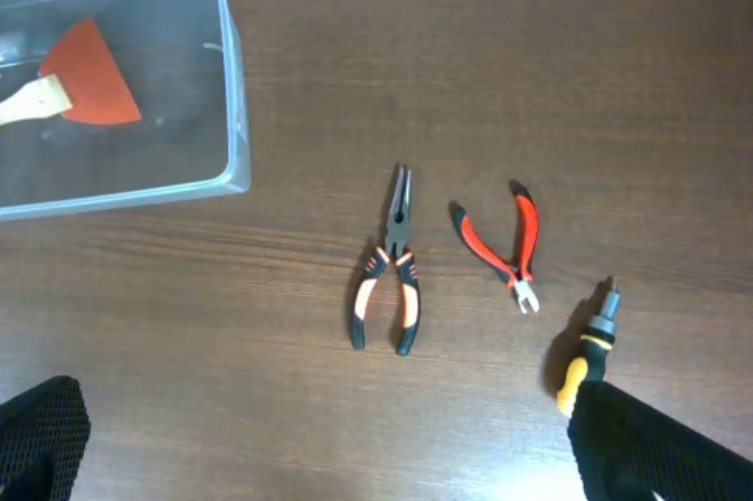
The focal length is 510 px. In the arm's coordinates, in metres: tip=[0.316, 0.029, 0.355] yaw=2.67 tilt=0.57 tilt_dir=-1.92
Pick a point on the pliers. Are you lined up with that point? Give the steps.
Pliers: at (396, 252)
Going straight down, the gripper lands at: (359, 313)
Offset right in the image: about 0.033 m
Offset up in the image: about 0.054 m
Image right, in the arm's axes = (cos(yaw), sin(yaw)) = (cos(2.67), sin(2.67)) = (-0.891, 0.454)
Image up, in the arm's axes = (-sin(yaw), cos(yaw)) = (-0.454, -0.891)
Move = offset right * image right + offset up * image up = 0.033 * (-0.891, 0.454) + 0.054 * (-0.454, -0.891) = (-0.054, -0.033) m
New position = tip + move = (0.316, 0.029) + (-0.054, -0.033) = (0.262, -0.004) m
Length of the move = sqrt((-0.054)^2 + (-0.033)^2) = 0.063 m
Lined up (within 0.02 m)? 0.063 >= 0.02, so no
